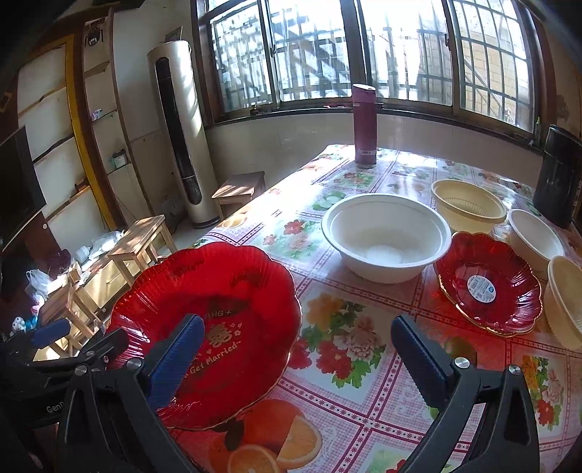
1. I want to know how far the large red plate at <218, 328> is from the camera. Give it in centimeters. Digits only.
21.3
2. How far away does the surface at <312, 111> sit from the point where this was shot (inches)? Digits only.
50.2
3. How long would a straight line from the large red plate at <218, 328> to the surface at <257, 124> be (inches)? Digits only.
66.8
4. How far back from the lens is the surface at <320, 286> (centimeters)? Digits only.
24.9
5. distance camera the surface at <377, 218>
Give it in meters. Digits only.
0.296
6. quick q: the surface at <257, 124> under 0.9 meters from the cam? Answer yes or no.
No
